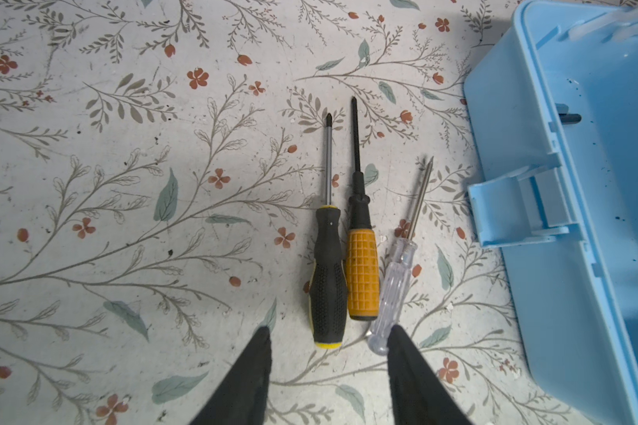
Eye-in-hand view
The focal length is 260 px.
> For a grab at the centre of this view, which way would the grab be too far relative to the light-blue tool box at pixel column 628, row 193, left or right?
left
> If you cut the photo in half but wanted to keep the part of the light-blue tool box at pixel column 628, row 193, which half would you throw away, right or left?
left
